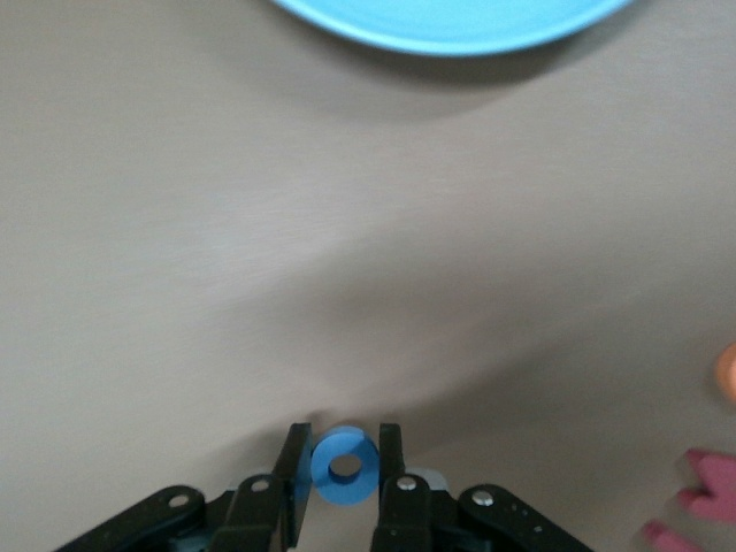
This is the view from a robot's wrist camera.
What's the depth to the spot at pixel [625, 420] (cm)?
The spot at pixel [625, 420] sits about 17.6 centimetres away.
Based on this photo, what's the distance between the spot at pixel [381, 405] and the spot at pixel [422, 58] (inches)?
My estimate is 5.3 inches.
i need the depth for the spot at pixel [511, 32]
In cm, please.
It's about 15.5 centimetres away.
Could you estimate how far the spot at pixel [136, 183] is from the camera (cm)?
17.0 centimetres or so.
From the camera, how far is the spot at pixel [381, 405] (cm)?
Somewhere near 17.4 centimetres.
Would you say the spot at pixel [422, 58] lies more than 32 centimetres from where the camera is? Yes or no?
No
